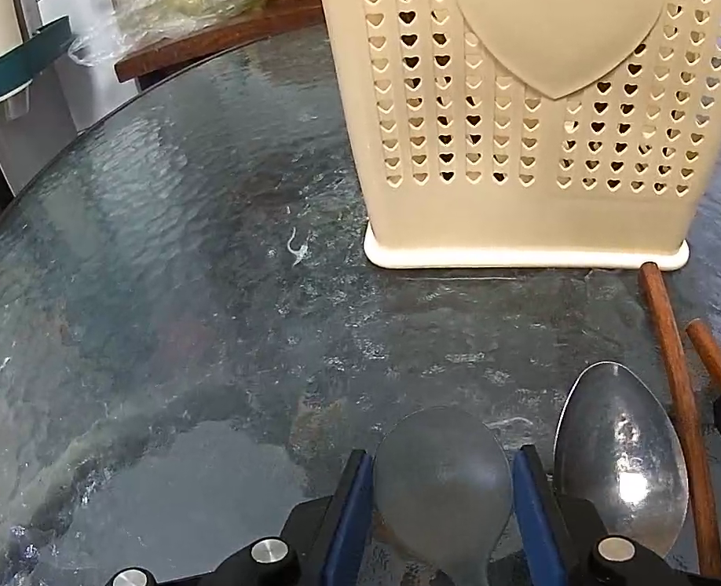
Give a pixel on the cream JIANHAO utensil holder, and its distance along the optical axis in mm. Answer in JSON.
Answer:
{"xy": [542, 67], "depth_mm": 120}

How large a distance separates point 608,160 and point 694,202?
4.1 cm

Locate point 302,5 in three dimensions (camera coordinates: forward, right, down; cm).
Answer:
(66.3, -10.9, -45.1)

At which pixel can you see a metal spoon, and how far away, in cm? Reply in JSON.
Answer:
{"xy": [620, 460], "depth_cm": 9.7}

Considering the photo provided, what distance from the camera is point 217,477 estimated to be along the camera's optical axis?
0.139 metres

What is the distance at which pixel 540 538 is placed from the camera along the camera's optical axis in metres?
0.078

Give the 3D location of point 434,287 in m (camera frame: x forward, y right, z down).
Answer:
(0.180, 0.028, -0.002)

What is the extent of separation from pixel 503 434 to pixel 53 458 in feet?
0.548

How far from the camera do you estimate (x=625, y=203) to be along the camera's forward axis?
149mm

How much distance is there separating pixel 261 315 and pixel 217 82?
338 mm

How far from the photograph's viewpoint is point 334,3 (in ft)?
0.386

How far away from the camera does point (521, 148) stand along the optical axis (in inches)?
5.61

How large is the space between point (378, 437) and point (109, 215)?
0.762 ft

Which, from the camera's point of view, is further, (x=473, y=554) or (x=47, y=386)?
(x=47, y=386)

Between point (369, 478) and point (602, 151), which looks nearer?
point (369, 478)

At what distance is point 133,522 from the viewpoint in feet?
0.429

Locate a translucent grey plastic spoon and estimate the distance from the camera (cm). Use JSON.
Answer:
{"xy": [444, 492], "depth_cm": 11.6}

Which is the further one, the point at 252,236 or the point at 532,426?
the point at 252,236

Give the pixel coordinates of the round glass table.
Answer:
(149, 295)

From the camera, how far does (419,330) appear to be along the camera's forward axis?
0.545ft

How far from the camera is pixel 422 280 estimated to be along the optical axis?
18.4 centimetres
